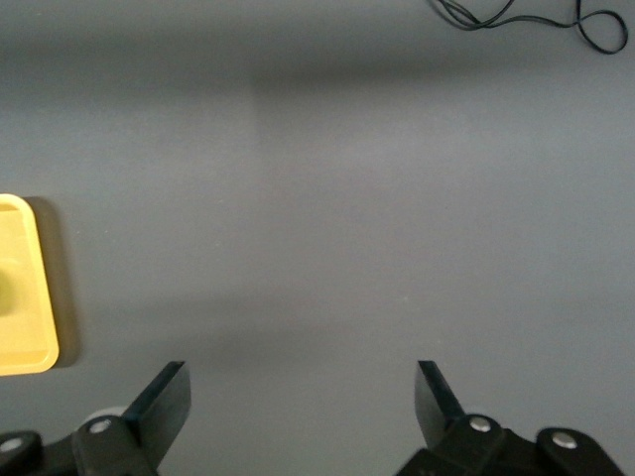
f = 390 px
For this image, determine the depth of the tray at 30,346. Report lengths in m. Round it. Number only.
0.59
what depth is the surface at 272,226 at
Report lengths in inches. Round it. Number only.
22
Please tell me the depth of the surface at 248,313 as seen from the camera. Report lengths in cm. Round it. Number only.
59
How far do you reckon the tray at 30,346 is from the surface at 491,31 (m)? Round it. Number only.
0.83
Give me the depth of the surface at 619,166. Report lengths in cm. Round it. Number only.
56
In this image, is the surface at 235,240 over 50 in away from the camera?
Nope.
